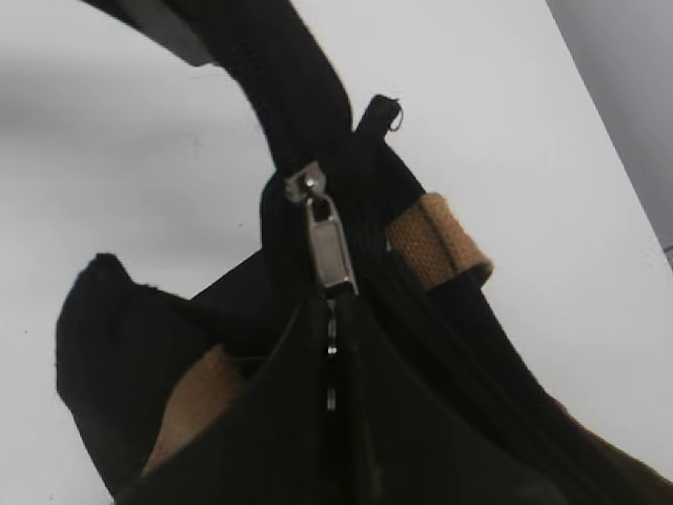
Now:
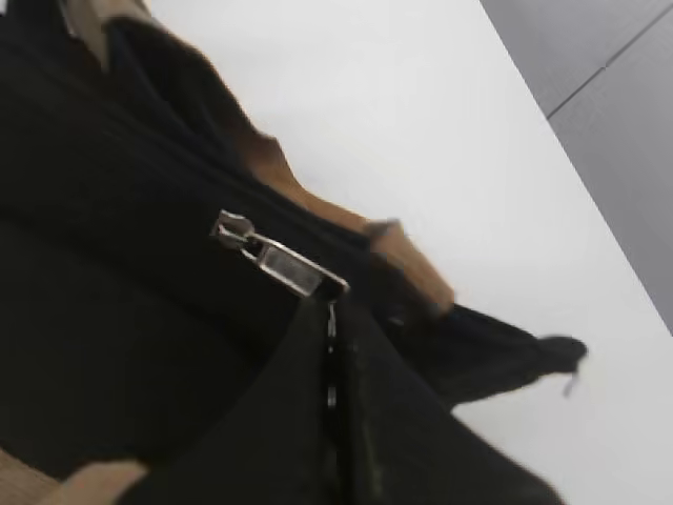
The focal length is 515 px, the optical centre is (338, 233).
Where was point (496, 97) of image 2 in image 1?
[642, 259]
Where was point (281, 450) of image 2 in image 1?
on the gripper
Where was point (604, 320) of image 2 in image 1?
out of view
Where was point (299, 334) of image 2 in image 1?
on the gripper
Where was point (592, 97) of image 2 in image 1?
out of view
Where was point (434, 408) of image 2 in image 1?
on the gripper
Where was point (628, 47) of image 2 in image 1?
out of view
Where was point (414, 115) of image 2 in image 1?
[563, 266]
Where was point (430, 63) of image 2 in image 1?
[579, 215]
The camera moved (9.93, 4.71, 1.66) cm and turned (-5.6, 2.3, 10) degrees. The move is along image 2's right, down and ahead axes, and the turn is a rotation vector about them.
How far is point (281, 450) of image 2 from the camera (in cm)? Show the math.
Same point in image 1: it moves with the camera, so can't triangulate
Depth ≈ 6.5 cm
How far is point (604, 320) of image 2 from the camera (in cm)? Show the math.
Same point in image 1: out of view, so can't triangulate
Depth ≈ 34.8 cm
